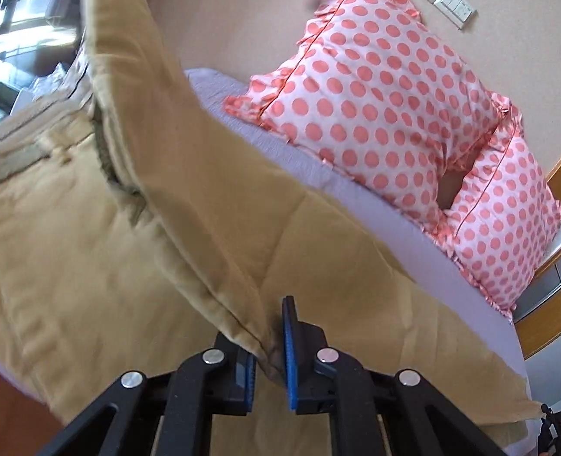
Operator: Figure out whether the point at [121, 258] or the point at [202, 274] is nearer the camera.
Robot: The point at [202, 274] sits closer.
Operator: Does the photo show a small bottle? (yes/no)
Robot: no
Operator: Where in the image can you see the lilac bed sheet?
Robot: [358, 199]
